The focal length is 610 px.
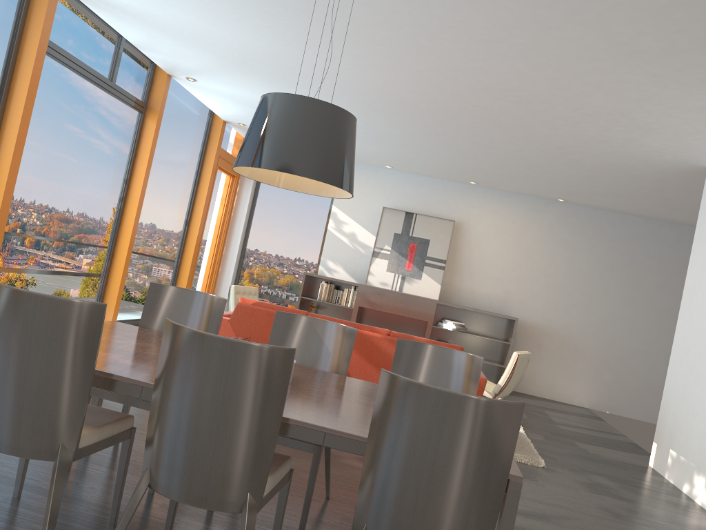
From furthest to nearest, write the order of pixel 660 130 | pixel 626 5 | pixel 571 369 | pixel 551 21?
1. pixel 571 369
2. pixel 660 130
3. pixel 551 21
4. pixel 626 5

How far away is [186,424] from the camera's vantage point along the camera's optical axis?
200 cm

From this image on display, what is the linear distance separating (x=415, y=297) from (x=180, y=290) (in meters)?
6.17

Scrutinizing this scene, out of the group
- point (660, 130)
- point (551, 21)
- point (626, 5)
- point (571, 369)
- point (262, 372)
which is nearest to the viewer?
point (262, 372)

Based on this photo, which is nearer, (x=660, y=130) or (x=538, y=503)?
(x=538, y=503)

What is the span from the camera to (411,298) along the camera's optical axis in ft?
31.1

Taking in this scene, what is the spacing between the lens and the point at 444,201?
10.2 meters

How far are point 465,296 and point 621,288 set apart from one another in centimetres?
246

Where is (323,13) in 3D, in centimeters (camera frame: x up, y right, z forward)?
(187, -23, 464)

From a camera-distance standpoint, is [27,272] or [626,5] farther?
[27,272]

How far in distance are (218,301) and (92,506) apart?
125cm

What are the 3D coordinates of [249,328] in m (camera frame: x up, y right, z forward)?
(-0.62, -0.93, 5.52)

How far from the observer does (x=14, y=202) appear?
5.47 meters

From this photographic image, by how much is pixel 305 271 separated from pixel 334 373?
7.22 m

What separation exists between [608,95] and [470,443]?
13.4 ft

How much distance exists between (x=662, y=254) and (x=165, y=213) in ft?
25.0

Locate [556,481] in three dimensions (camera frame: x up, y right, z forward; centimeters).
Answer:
(-176, 162, 485)

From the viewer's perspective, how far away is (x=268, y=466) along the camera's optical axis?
6.80 ft

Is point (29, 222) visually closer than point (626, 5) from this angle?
No

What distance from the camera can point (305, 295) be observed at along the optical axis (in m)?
9.98

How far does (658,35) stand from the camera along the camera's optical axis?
3.88 metres

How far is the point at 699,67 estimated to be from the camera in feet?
13.8

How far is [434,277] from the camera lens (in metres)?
9.81
